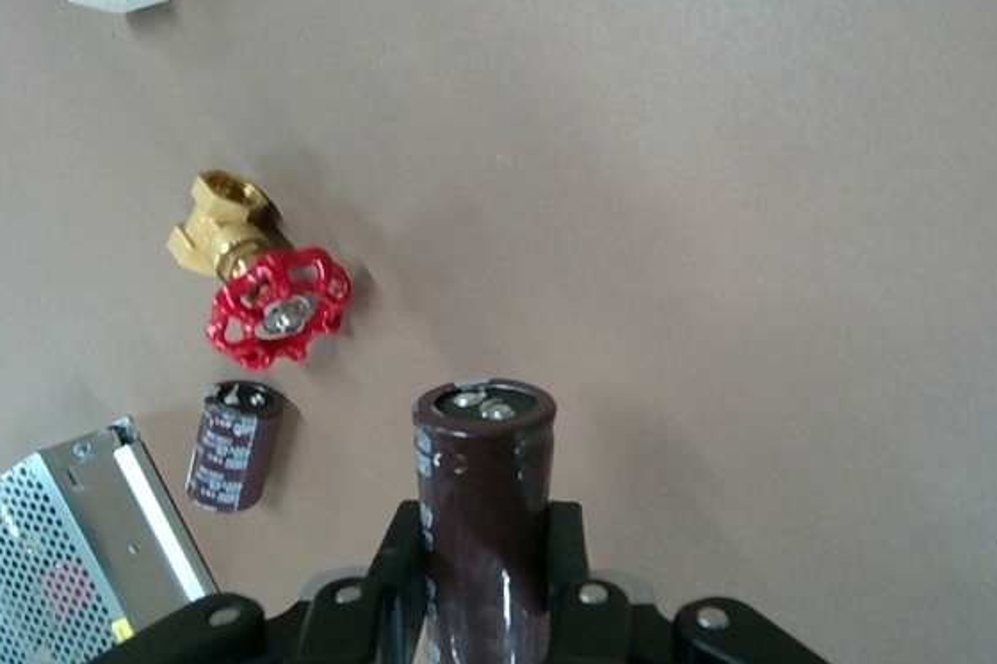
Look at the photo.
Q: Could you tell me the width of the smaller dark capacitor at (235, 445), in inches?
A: About 1.1 inches.
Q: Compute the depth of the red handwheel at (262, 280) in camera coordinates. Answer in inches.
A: About 8.9 inches.
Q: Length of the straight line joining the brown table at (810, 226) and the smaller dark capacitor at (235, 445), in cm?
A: About 22.1 centimeters.
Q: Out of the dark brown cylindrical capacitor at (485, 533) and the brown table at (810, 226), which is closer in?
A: The dark brown cylindrical capacitor.
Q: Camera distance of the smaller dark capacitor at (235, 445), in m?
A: About 0.267 meters.
